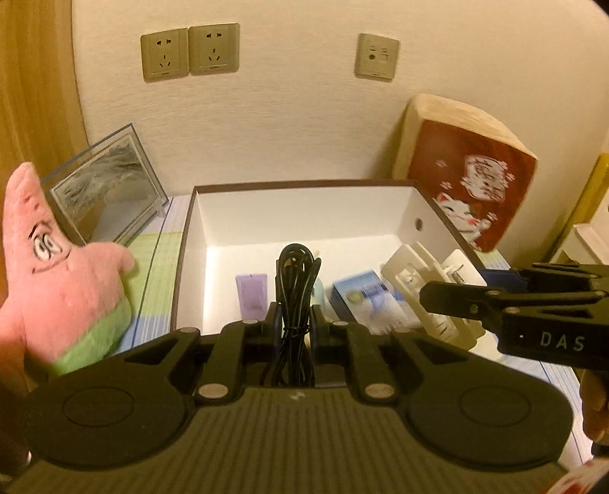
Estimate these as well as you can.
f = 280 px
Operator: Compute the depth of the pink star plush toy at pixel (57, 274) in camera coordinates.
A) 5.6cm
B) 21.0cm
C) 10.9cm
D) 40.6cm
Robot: B
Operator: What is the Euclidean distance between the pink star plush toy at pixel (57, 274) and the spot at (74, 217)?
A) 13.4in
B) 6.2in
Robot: B
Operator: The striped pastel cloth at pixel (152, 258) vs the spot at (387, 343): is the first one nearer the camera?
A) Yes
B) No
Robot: B
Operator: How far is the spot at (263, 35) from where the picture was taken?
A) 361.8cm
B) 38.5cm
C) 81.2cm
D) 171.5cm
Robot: B
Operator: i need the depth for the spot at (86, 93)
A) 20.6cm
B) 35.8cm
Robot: B
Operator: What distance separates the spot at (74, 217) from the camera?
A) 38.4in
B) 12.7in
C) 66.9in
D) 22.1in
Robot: B
